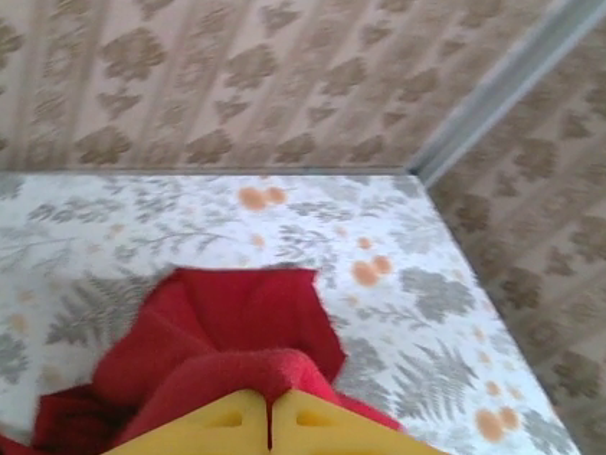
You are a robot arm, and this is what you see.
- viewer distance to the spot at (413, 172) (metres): 0.990
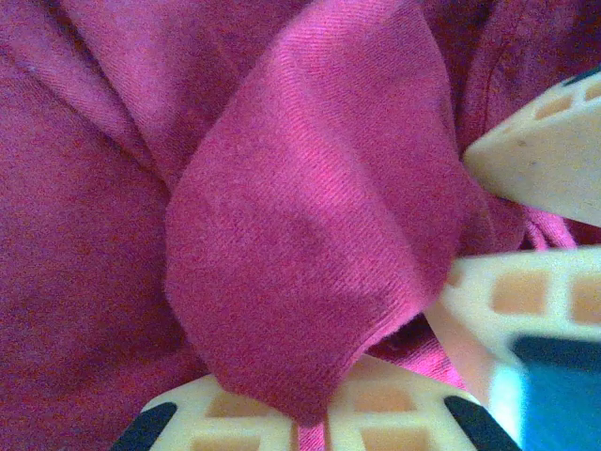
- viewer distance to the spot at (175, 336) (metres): 0.103
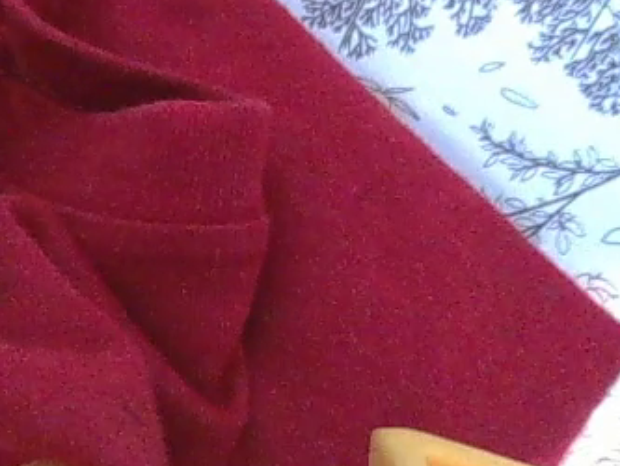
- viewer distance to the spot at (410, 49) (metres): 0.172
